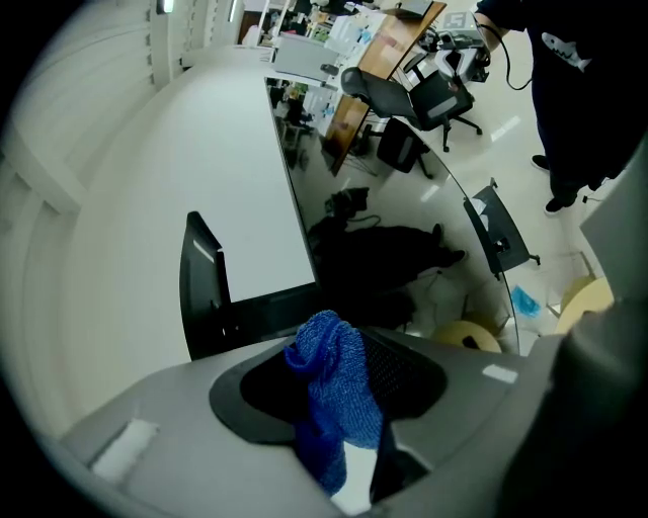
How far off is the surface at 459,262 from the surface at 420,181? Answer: about 96 cm
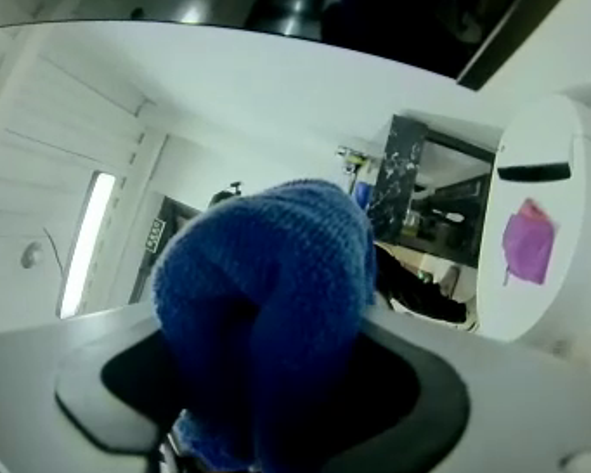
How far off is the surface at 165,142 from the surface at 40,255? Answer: about 167 cm
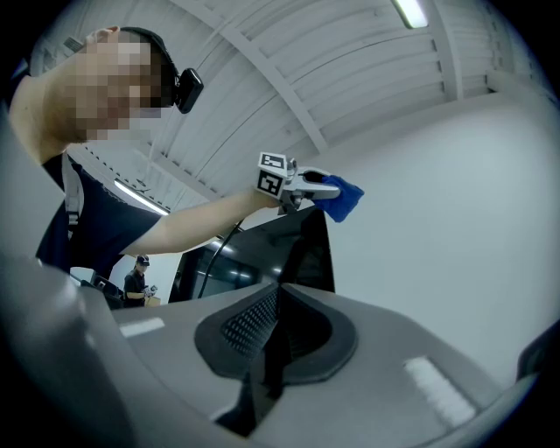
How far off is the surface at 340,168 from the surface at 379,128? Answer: about 61 cm
